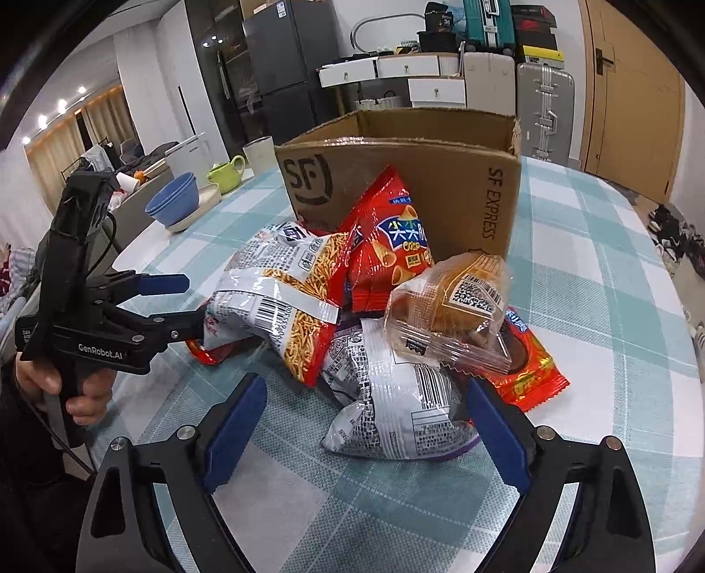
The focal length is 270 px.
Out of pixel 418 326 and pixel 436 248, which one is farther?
pixel 436 248

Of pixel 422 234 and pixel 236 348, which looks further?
pixel 236 348

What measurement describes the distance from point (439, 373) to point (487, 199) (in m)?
0.11

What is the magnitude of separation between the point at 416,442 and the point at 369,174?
17.0 cm

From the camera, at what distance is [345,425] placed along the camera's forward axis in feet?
0.38

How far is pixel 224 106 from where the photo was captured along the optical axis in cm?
193.8

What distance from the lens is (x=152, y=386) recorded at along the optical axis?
17.4 cm

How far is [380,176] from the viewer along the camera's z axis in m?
0.16

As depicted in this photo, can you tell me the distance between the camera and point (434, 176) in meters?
0.15

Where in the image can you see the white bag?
[397,397]

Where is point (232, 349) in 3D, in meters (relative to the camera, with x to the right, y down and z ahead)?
(-0.102, 0.034, 0.187)

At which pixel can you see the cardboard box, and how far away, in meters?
(440, 187), 0.158 meters

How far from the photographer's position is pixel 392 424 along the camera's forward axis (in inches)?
4.02

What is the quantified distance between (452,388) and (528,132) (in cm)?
171.8

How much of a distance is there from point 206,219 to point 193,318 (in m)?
0.32

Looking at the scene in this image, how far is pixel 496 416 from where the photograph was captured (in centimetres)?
7.8

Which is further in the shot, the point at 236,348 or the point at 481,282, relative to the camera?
the point at 236,348

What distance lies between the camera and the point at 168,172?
876mm

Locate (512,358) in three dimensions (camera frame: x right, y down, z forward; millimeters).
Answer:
(75, 27, 122)
